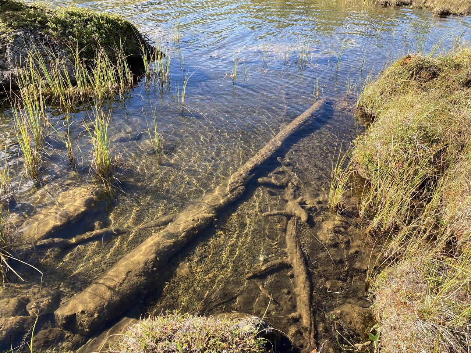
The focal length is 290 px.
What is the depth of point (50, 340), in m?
3.383
